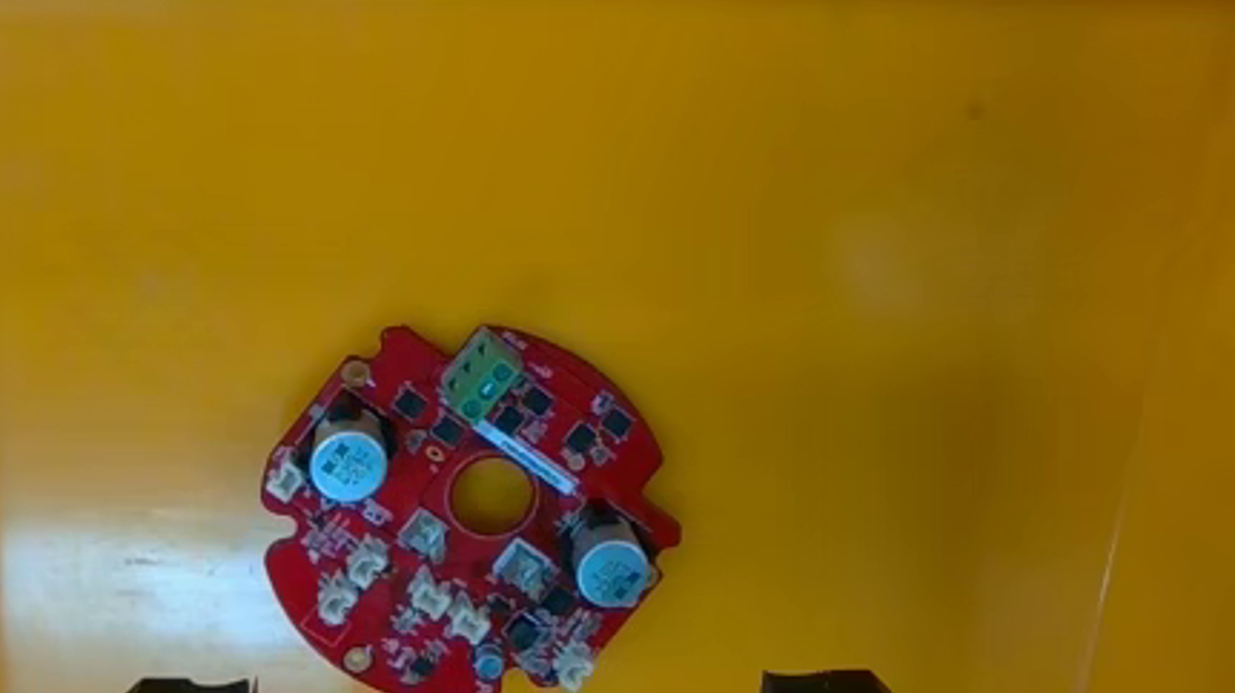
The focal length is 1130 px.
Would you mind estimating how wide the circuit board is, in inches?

3.6 inches.

